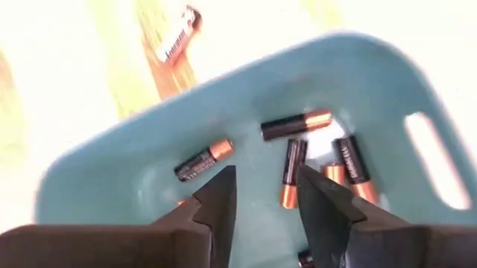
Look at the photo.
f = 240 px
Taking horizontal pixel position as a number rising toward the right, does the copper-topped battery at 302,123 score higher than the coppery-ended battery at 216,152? yes
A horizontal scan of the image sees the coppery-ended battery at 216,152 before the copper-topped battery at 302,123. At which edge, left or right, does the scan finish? right
